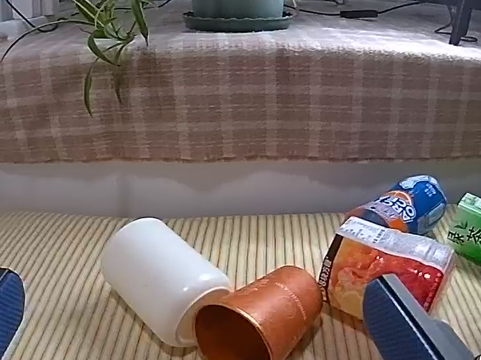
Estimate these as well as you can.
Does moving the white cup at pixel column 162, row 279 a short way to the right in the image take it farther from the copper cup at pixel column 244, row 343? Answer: no
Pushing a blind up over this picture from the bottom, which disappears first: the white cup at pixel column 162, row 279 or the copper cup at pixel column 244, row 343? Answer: the copper cup
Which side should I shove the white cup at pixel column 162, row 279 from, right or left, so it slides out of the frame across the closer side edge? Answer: right
